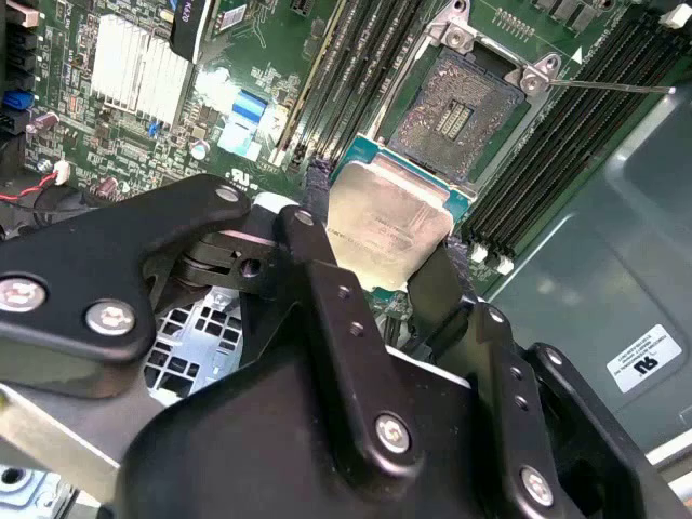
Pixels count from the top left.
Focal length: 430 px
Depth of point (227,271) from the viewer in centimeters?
roughly 10.4 centimetres

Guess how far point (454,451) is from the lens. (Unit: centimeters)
roughly 7.5 centimetres

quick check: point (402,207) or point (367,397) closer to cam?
point (367,397)

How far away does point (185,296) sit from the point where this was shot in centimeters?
roughly 9.8 centimetres

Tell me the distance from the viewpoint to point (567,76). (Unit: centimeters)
roughly 24.5 centimetres

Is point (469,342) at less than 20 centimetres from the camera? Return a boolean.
true

